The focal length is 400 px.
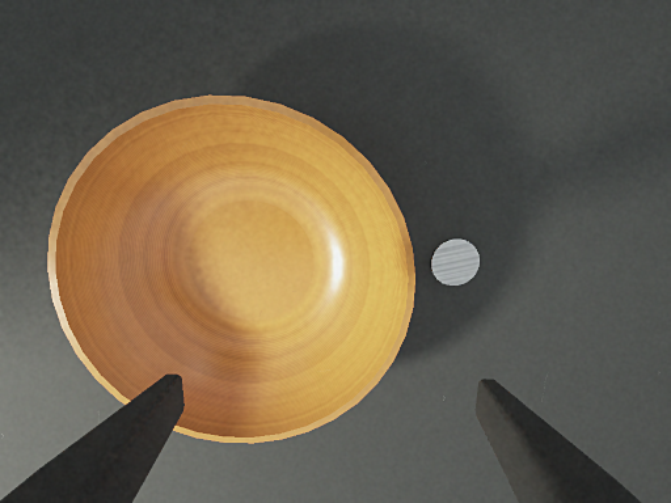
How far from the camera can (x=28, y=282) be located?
0.669 feet

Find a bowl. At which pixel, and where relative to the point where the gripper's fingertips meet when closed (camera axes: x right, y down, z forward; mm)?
(232, 266), offset (-50, -35, 80)

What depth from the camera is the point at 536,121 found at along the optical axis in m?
0.19

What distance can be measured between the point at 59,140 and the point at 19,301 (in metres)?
0.09

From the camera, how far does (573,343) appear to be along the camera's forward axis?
216 millimetres

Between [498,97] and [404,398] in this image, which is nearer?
[498,97]

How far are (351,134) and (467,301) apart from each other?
0.343 ft

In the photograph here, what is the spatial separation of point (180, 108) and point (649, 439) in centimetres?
30.1

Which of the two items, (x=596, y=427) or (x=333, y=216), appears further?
(x=596, y=427)

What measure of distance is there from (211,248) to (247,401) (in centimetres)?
7.6

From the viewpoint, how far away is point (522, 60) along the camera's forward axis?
0.18m

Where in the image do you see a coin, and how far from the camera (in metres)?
(455, 262), 0.202 metres

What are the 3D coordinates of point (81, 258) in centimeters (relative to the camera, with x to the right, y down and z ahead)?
(-10.6, 0.3, 16.7)

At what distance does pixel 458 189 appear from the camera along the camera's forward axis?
0.638 feet

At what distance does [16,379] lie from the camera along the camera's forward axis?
0.22 metres

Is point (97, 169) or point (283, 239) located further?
point (283, 239)

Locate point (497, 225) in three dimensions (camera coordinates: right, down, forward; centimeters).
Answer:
(8.1, -1.3, 19.9)

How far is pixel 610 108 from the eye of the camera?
7.32 inches

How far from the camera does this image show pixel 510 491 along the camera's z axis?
0.24 m
